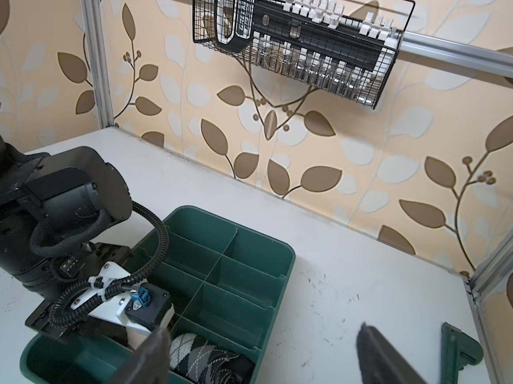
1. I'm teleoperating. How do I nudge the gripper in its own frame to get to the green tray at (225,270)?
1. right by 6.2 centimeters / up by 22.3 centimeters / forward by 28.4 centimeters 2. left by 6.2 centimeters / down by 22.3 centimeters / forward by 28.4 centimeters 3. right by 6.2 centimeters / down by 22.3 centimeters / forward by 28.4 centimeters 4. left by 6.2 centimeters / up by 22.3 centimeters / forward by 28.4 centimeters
2
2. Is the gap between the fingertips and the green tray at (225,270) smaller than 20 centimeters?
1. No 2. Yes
1
